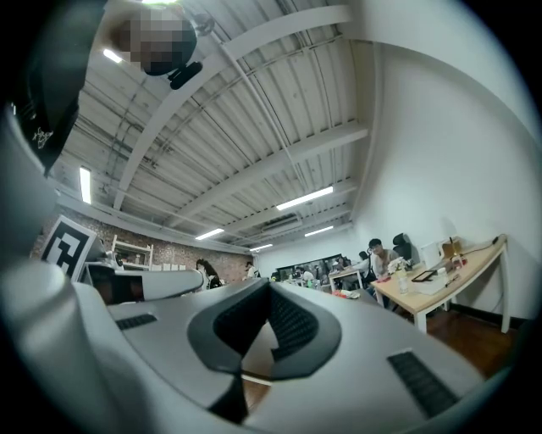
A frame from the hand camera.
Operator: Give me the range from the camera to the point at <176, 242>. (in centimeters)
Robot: Its depth is about 370.6 centimeters.
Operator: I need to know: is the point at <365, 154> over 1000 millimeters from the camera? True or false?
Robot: true
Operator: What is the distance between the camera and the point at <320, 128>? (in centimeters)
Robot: Depth: 181.4 centimeters.
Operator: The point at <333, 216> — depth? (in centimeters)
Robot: Maybe 466.2 centimeters.
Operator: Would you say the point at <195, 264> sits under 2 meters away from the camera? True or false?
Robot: false
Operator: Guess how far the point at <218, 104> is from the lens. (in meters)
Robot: Maybe 1.282 meters.
